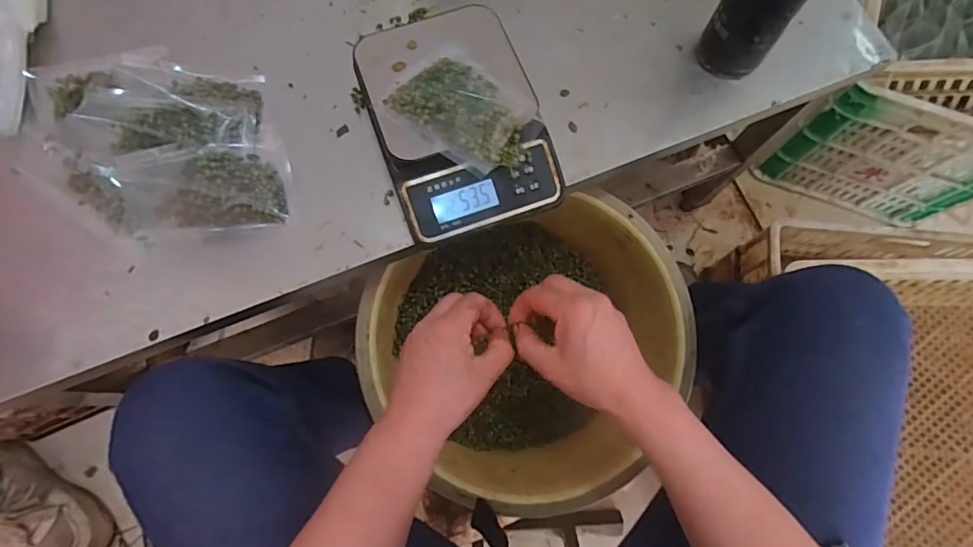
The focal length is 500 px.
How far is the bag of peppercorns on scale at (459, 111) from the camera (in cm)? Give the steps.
Edges: (406, 73), (526, 159)
Physical size ~ 13.1 cm
Size in pixels = sqrt((526 - 406)**2 + (159 - 73)**2) = 148 px
Distance from the camera = focal length * physical size / size in pixels = 500 * 13.1 / 148 = 44.3 cm
